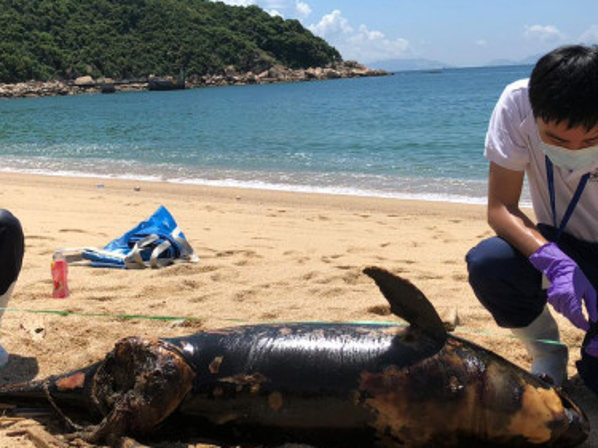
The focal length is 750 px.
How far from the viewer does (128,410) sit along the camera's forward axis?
3057 mm

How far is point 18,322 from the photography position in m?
4.50

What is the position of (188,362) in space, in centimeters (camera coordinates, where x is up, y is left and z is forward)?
(-59, 47, 315)

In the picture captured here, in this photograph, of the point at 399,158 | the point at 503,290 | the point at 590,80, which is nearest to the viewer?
the point at 590,80

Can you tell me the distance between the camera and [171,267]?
6044 millimetres

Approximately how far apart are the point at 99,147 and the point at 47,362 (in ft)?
59.6

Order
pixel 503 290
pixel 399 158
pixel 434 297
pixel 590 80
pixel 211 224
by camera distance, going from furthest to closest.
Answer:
pixel 399 158, pixel 211 224, pixel 434 297, pixel 503 290, pixel 590 80

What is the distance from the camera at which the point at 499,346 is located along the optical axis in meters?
4.22

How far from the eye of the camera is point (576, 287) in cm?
325

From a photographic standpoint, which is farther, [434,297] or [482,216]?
[482,216]

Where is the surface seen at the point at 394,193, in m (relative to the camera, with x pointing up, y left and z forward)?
(0.46, -1.42, 11.38)

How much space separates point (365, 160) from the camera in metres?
16.6

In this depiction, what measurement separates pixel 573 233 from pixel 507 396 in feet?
3.52

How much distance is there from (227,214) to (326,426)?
6.16m

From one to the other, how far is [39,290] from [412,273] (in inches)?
111

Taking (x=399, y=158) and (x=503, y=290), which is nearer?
(x=503, y=290)

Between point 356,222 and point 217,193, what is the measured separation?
3.48m

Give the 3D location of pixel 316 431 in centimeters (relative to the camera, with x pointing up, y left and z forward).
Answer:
(-85, -7, 309)

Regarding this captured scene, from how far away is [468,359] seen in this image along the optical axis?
10.2ft

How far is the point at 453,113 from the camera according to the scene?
33259mm

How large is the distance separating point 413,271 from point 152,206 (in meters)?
4.79

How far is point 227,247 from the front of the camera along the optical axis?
6.89m

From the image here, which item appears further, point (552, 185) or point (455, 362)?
point (552, 185)
